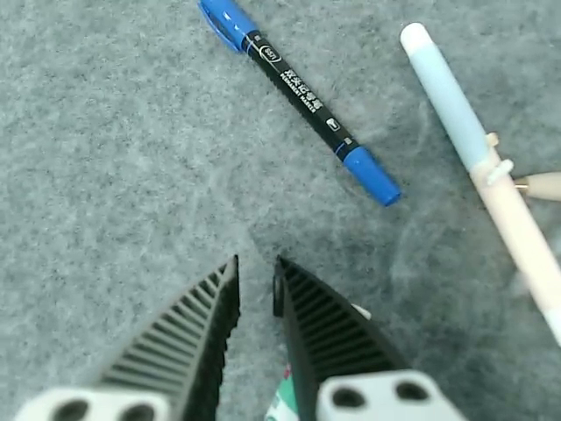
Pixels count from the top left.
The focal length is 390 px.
### Check: the marker seen at (302,93) nearer than 11 centimetres to camera? Return JSON.
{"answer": false}

### What is the distance between the camera and the spot at (349,311) (centimeters)? Return JSON.
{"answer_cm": 11}

### Using depth, how far is the spot at (349,311) from the spot at (343,239) (centimeters)? Return JSON.
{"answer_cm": 4}

### How far is the spot at (536,69) away from the marker seen at (302,93) (centimeters)? Return JSON.
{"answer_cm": 9}

